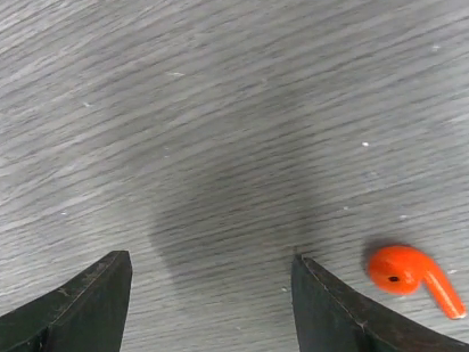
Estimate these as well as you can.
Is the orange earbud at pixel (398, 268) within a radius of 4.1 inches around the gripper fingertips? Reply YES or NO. YES
